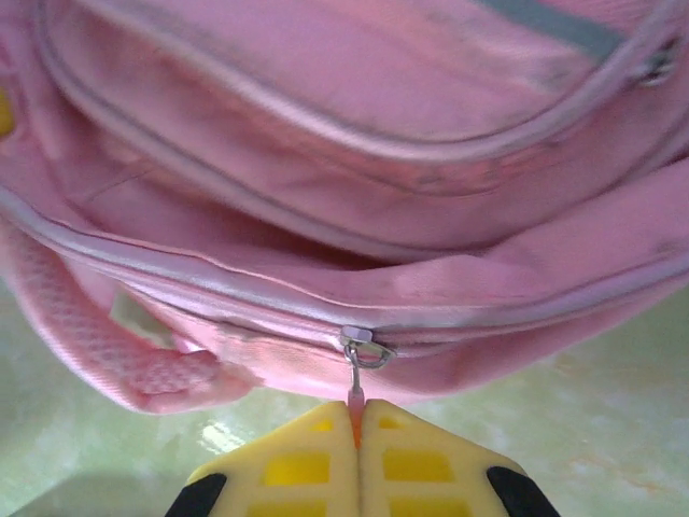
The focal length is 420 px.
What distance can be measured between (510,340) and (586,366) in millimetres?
62

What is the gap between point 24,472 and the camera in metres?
0.219

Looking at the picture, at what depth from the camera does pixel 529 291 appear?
0.103 m

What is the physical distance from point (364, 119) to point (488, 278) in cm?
5.8

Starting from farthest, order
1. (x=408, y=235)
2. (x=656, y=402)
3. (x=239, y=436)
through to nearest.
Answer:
(x=239, y=436)
(x=656, y=402)
(x=408, y=235)

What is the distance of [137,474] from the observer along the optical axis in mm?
205

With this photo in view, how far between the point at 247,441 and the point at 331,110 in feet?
0.510

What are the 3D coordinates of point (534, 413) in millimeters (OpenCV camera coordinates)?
(77, 63, 171)

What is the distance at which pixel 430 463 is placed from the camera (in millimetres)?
71

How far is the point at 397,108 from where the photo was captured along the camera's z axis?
123 millimetres

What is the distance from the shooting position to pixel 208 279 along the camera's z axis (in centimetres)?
11.2

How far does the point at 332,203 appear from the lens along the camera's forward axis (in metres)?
0.136

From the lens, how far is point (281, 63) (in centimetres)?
12.5

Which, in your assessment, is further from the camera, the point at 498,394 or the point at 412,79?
the point at 498,394

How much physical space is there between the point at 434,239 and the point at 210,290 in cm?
6.8

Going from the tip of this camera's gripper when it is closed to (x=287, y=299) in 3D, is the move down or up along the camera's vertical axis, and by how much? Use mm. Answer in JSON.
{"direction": "up", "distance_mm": 26}

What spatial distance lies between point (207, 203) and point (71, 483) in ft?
0.583

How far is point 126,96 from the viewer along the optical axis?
14.7 cm

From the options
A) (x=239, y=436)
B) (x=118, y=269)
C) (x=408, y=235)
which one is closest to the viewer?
(x=118, y=269)

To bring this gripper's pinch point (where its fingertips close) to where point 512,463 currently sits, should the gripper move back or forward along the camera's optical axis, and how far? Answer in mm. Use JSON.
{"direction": "back", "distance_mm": 29}

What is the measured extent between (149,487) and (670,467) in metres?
0.227

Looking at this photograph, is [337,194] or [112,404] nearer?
[337,194]

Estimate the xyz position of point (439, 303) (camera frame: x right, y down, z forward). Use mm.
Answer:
(23, 11, 103)

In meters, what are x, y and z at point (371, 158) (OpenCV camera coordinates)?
(0.007, -0.030, 0.127)

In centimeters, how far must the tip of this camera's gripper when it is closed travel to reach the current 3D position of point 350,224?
6.4

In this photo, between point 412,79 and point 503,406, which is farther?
point 503,406

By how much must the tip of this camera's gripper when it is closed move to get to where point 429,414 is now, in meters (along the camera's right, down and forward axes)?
(0.034, 0.031, 0.089)
